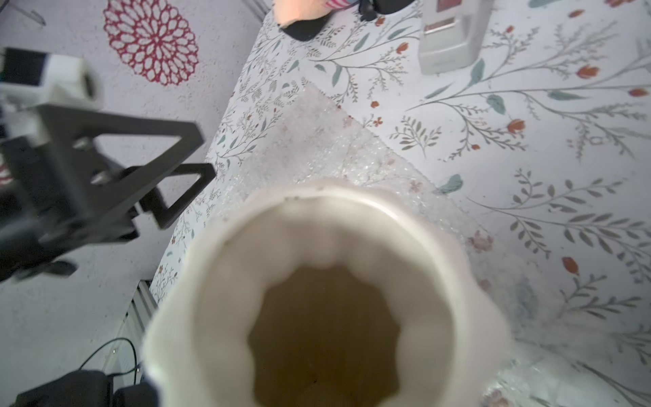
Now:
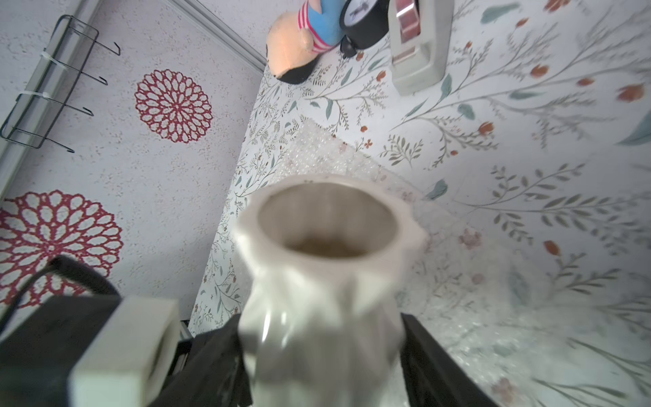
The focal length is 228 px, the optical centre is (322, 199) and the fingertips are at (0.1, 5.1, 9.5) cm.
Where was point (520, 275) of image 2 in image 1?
[531, 289]
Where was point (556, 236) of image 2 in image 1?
[577, 253]
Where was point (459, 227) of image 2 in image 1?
[470, 228]
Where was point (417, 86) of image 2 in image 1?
[444, 66]
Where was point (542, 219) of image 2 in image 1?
[565, 233]
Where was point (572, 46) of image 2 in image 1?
[630, 50]
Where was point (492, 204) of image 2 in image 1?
[511, 209]
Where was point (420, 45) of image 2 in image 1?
[462, 17]
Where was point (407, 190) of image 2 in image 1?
[416, 179]
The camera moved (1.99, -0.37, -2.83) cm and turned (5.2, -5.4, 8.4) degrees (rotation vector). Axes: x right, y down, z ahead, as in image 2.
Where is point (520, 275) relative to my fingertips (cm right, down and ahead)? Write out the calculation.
Match in image 1: (531, 289)
Lens distortion: small
Without the rotation = (531, 289) rotated by (-5.2, 5.4, -8.4) degrees = (598, 286)
Disparity in x = 598 − 520 = 78 px
Pixels from centre = 598 − 322 = 276 px
Depth = (focal length × move right − pixels from centre × move ahead) ÷ disparity = (228 × 1.99 − 276 × (-2.83)) ÷ 78 = (453.72 − (-781.08)) ÷ 78 = 1234.8 ÷ 78 = 15.8 cm
Right of the camera ≈ 13.8 cm
Down from the camera ≈ 5.0 cm
From the fingertips = (right, down, depth) − fingertips = (13.8, 5.0, 15.8) − (0.1, 5.1, 9.5) = (13.7, -0.1, 6.3) cm
Between the fingers? no
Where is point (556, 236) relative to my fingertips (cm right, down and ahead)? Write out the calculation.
Match in image 1: (577, 253)
Lens distortion: small
Without the rotation = (577, 253) rotated by (-5.2, 5.4, -8.4) degrees = (645, 238)
Disparity in x = 645 − 556 = 89 px
Pixels from centre = 645 − 322 = 323 px
Depth = (focal length × move right − pixels from centre × move ahead) ÷ disparity = (228 × 1.99 − 323 × (-2.83)) ÷ 89 = (453.72 − (-914.09)) ÷ 89 = 1367.81 ÷ 89 = 15.4 cm
Right of the camera ≈ 15.9 cm
Down from the camera ≈ 2.3 cm
From the fingertips = (right, down, depth) − fingertips = (15.9, 2.3, 15.4) − (0.1, 5.1, 9.5) = (15.8, -2.8, 5.9) cm
Between the fingers? no
